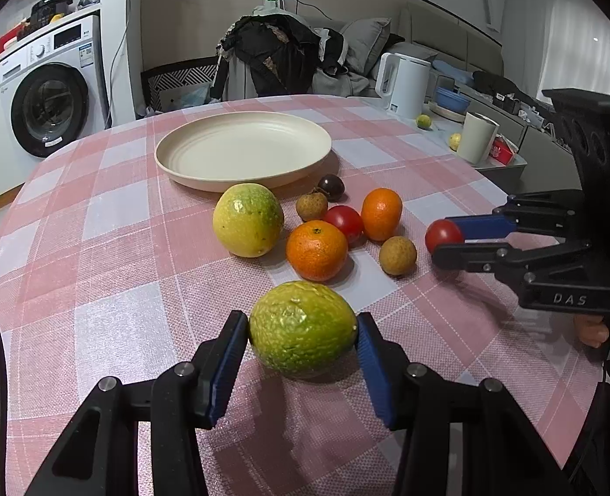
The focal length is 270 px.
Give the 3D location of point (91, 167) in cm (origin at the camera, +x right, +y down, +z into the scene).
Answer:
(-29.4, -11.1, 27.2)

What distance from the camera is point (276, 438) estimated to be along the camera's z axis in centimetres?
10.7

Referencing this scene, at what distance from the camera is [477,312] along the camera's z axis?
6.58 inches

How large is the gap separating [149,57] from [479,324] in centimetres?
188.5

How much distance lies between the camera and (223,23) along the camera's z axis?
1.170 meters

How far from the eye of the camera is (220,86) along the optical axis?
47.53 inches

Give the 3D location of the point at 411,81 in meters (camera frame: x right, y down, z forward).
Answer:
(0.347, -0.537, 0.696)

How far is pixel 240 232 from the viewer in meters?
0.161

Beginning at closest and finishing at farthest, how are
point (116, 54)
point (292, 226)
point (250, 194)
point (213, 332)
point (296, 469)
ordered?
point (296, 469) → point (213, 332) → point (250, 194) → point (292, 226) → point (116, 54)

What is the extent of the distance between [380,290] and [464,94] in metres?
1.406

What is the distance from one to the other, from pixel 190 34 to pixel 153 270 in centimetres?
173.8

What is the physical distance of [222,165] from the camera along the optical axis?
27.1 centimetres

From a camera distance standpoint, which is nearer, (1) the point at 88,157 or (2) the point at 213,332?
(2) the point at 213,332

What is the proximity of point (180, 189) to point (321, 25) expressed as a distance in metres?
1.814

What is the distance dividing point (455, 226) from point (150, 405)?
0.196m

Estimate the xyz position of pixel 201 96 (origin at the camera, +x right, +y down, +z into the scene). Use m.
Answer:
(-0.646, -0.952, 1.406)

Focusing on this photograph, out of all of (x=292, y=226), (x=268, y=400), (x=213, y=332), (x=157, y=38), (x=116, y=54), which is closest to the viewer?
(x=268, y=400)

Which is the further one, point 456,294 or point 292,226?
point 292,226

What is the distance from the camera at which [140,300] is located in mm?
152

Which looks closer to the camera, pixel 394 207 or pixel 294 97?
pixel 394 207

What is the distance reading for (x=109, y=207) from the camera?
215mm

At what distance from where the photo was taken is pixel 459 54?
5.760ft

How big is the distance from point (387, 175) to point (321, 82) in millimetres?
982
